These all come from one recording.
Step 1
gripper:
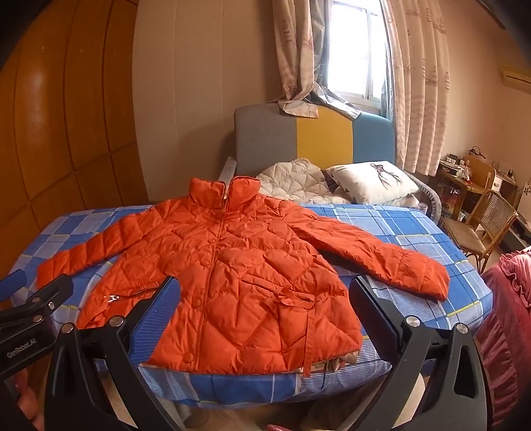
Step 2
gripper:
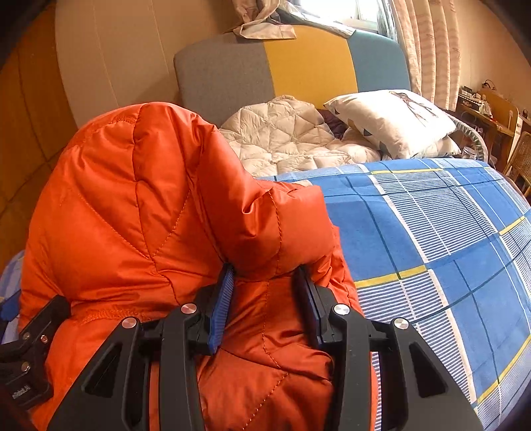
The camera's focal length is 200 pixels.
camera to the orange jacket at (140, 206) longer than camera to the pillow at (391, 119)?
nope

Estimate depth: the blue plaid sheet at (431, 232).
about 17.0 cm

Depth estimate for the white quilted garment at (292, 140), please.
about 61.4 cm

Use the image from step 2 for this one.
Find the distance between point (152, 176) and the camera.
about 9.8 cm

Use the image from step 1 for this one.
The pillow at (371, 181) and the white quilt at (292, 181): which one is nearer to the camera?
the pillow

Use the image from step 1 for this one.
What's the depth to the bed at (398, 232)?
about 55.1 cm

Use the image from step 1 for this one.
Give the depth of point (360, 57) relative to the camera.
about 111.0 cm

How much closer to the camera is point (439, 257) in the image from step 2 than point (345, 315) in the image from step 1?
11.7 cm

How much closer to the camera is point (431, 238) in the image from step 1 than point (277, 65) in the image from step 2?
11.4 cm

